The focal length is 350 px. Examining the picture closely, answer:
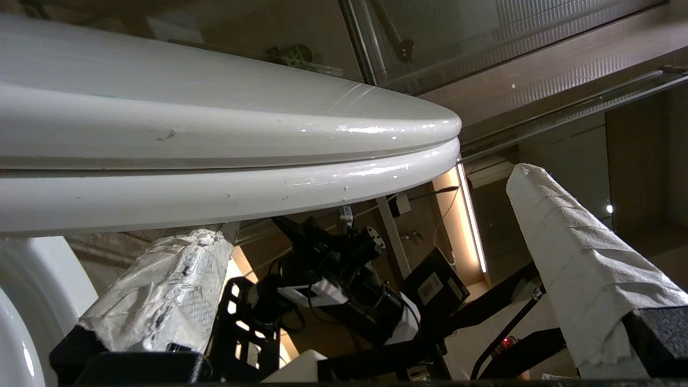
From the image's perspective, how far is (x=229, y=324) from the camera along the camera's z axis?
655 millimetres

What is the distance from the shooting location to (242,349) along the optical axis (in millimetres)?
643

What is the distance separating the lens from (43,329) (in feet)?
1.094

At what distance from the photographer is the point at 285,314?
2.293 feet

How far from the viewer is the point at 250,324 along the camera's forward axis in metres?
0.691

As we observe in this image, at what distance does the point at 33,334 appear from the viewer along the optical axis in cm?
32.5

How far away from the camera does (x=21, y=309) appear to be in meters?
0.323

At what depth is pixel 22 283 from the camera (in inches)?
13.07

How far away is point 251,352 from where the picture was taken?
0.656 meters
